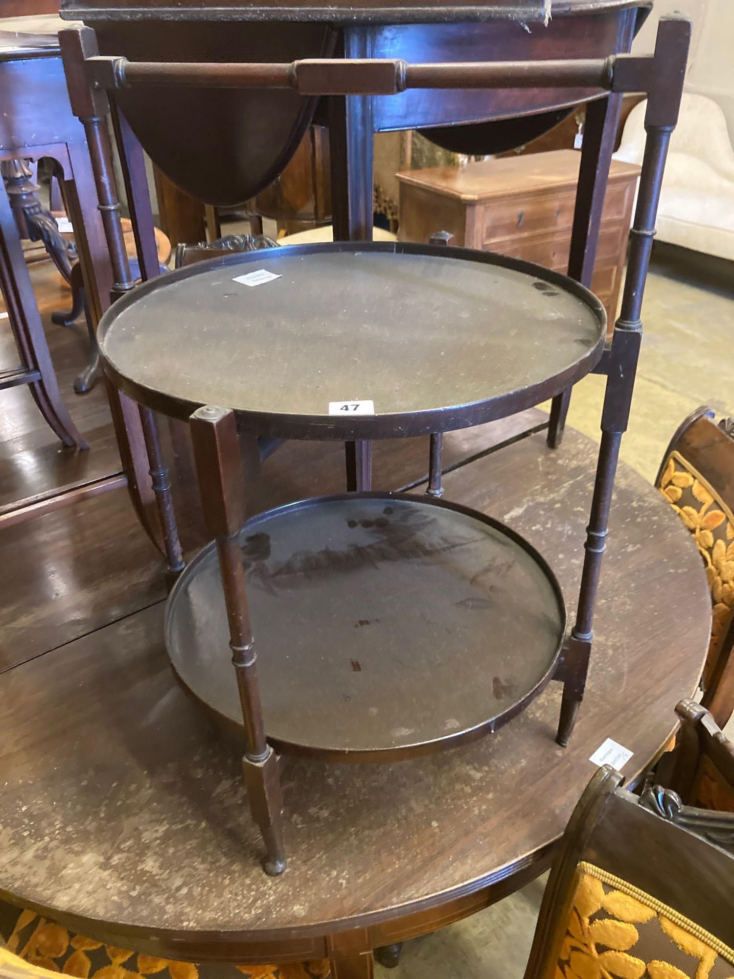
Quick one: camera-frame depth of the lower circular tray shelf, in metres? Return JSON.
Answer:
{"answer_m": 1.30}
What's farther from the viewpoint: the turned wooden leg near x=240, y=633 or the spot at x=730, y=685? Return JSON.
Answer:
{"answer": "spot at x=730, y=685"}
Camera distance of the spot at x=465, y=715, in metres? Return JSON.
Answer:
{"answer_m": 1.16}
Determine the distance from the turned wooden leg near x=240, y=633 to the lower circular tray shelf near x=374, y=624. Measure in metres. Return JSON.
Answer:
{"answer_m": 0.37}
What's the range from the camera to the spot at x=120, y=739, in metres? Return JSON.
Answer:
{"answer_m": 1.28}
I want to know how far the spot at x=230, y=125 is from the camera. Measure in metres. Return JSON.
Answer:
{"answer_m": 1.41}
